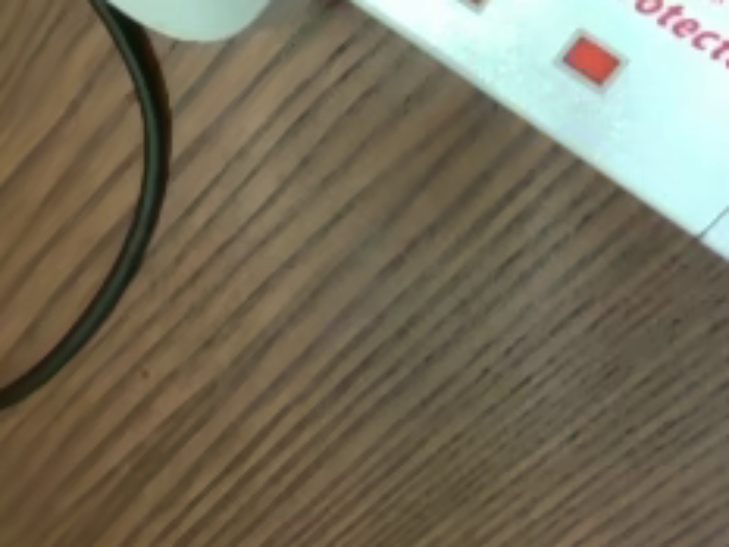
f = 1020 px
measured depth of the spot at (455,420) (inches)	8.5
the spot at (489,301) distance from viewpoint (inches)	8.1
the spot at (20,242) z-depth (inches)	9.0
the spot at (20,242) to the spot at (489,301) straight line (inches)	4.2
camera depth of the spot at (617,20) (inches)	6.3
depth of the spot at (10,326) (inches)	9.3
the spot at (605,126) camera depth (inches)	6.5
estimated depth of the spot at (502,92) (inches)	6.6
